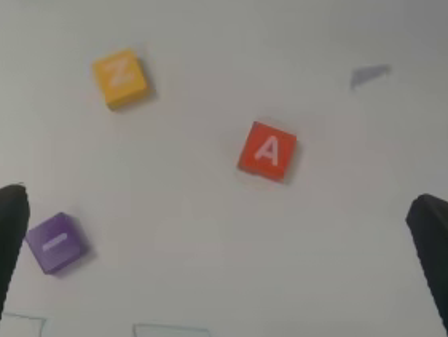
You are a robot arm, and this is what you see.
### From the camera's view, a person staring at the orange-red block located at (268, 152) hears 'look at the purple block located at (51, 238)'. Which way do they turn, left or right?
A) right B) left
B) left

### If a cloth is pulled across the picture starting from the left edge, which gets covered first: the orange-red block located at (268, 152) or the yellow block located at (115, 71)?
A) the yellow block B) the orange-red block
A) the yellow block

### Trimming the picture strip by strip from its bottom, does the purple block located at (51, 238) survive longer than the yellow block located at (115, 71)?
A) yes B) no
B) no

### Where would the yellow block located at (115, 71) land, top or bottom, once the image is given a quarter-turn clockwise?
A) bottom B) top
B) top

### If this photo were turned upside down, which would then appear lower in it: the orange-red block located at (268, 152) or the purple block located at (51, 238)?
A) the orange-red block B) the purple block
A) the orange-red block

